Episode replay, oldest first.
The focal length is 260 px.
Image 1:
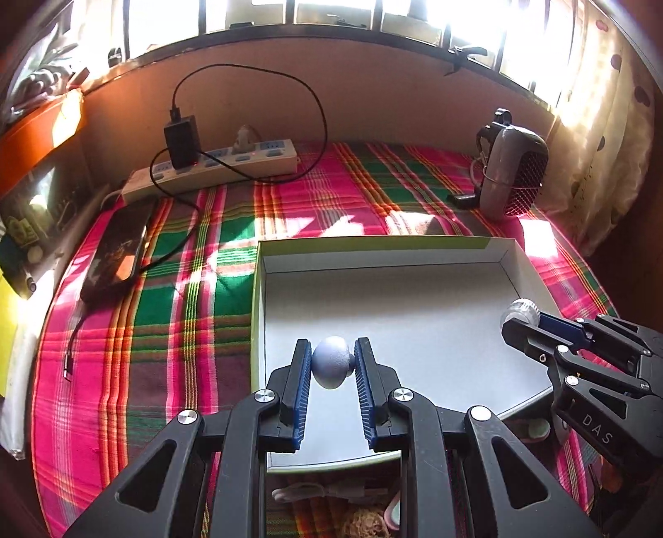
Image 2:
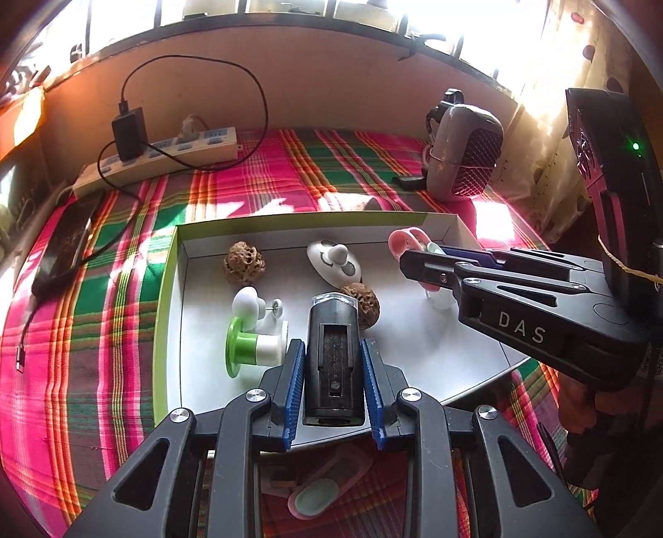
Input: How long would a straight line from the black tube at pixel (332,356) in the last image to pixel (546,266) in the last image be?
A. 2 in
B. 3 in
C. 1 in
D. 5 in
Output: D
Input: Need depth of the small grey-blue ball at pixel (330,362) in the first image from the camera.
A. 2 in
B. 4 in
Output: B
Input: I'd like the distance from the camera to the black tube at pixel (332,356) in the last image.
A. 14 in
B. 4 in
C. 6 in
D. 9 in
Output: B
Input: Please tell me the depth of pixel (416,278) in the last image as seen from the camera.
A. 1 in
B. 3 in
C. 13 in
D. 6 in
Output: D
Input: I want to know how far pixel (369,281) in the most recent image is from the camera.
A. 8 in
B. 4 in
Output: A
